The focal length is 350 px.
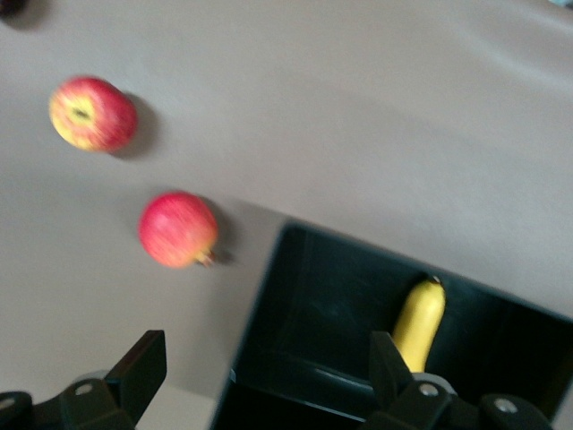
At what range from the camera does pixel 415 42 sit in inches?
14.83

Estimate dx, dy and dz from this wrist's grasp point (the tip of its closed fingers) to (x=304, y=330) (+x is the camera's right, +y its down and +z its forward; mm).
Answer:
(29, 74, 260)

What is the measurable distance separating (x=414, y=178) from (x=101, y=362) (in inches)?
17.39

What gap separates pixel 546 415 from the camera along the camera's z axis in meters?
0.349

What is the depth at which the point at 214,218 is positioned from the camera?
0.403 meters

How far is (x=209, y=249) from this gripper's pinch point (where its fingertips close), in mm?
213

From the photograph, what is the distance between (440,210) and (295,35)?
0.257 meters

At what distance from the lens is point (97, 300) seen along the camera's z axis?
417 millimetres

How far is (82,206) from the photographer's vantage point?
0.399 meters

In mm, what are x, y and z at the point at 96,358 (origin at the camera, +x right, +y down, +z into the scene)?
(-241, 174, 429)

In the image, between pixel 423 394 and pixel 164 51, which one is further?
pixel 164 51

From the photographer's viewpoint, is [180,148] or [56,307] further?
[56,307]

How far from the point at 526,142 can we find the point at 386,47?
7.70 inches

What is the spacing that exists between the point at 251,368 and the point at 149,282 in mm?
163

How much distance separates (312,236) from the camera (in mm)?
406

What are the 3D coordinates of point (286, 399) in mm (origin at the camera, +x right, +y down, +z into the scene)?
(-4, 229, 436)

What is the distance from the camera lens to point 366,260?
1.348ft

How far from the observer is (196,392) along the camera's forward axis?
17.27 inches

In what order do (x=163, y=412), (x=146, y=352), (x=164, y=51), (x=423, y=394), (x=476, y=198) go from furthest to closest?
(x=163, y=412)
(x=476, y=198)
(x=164, y=51)
(x=146, y=352)
(x=423, y=394)

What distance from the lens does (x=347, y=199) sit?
0.402m

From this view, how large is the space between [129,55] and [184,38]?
0.209ft

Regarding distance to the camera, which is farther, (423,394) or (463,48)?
(463,48)

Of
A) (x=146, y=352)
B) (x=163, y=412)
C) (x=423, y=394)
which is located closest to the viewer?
(x=423, y=394)

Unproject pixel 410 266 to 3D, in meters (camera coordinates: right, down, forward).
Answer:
(0.144, 0.057, 0.412)

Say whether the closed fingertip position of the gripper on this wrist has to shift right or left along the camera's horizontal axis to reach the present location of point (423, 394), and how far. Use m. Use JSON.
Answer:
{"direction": "right", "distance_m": 0.050}

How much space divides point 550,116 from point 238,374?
1.563 feet

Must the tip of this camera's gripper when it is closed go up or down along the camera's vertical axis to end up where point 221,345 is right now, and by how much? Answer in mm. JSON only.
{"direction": "down", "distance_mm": 94}
